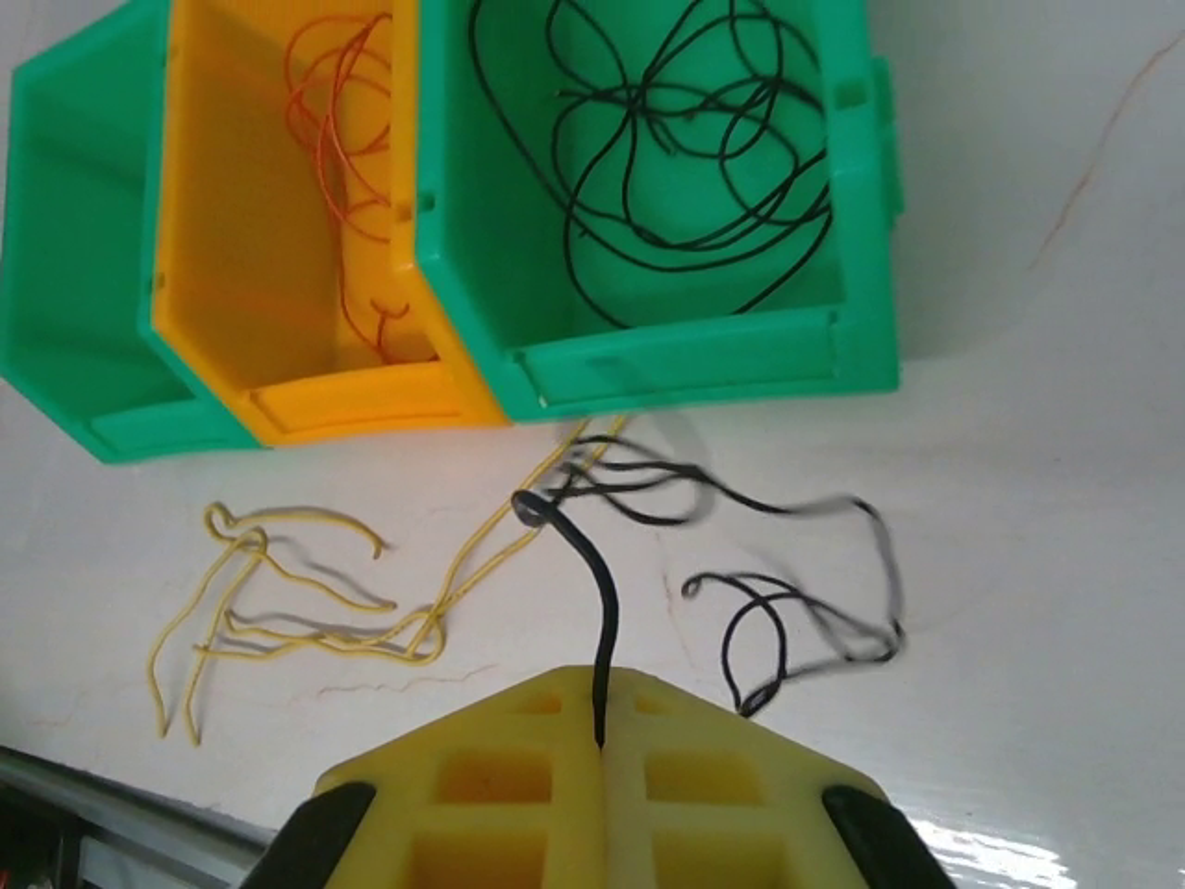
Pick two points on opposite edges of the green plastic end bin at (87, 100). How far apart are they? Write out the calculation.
Actual size ≈ 18.1 cm
Edges: (56, 47), (138, 458)
Apparent size = √((138 − 56)² + (458 − 47)²) = 419 px
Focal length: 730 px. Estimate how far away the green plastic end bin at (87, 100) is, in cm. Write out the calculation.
Depth = focal length × actual size / apparent size = 730 × 18.1 / 419 = 31.5 cm
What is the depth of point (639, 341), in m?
0.21
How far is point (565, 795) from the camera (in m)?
0.06
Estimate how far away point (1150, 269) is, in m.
0.19
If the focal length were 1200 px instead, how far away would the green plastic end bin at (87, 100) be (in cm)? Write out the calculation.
Depth = focal length × actual size / apparent size = 1200 × 18.1 / 419 = 51.8 cm
